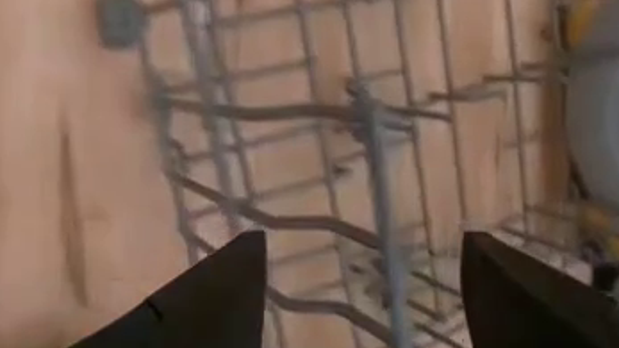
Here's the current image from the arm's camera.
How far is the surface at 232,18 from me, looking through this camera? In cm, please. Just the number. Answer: 31.2
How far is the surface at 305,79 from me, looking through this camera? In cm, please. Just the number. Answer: 33.9
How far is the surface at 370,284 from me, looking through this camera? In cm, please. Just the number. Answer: 37.9
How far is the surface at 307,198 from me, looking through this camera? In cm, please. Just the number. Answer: 34.9
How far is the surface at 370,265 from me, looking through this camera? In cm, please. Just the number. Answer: 37.7
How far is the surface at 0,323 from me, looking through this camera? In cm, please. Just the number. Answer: 27.3
